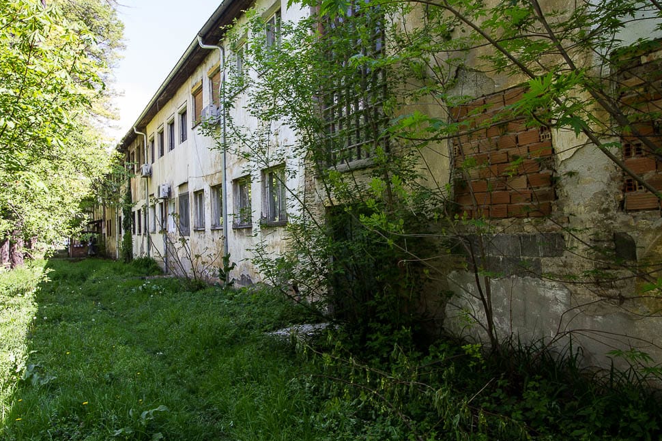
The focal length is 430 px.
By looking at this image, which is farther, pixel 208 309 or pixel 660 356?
pixel 208 309

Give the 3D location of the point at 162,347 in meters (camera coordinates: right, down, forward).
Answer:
(-2.12, 1.59, 5.46)

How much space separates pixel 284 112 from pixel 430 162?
1.68 meters

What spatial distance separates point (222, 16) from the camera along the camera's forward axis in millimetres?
9403

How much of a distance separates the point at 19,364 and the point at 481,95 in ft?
17.8

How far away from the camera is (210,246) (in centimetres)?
1129

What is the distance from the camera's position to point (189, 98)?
1304cm

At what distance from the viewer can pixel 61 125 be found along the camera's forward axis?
6.14m

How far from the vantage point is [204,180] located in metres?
11.7

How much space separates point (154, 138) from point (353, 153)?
14.0m

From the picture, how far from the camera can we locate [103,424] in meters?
3.19

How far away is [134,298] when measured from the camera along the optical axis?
909cm

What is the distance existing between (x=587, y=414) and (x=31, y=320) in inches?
306

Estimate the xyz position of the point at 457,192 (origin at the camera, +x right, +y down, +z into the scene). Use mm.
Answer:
(1227, -275, 4208)

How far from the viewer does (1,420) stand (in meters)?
3.28

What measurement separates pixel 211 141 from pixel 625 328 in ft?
32.0

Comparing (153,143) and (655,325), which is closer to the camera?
(655,325)

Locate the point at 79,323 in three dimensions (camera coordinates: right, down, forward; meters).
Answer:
(-3.89, 1.60, 6.71)

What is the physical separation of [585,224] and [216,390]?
3.44m

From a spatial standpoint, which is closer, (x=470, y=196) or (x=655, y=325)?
(x=655, y=325)

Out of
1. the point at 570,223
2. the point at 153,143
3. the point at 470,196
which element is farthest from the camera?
the point at 153,143

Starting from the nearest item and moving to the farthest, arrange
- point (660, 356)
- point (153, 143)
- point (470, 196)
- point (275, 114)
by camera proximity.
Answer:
point (660, 356)
point (470, 196)
point (275, 114)
point (153, 143)

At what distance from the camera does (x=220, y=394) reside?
390cm
